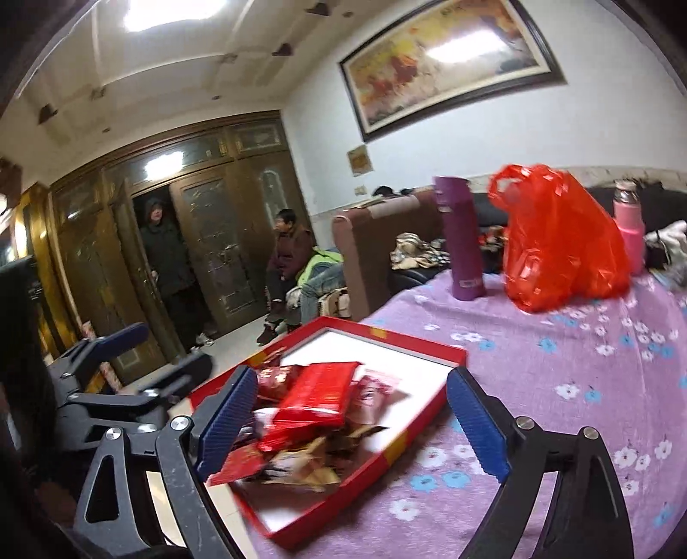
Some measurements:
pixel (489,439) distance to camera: 0.07 m
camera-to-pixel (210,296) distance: 2.78 m
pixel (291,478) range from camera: 0.15 m
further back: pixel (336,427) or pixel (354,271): pixel (354,271)
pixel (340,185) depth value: 2.86 m
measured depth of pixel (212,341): 2.76 m
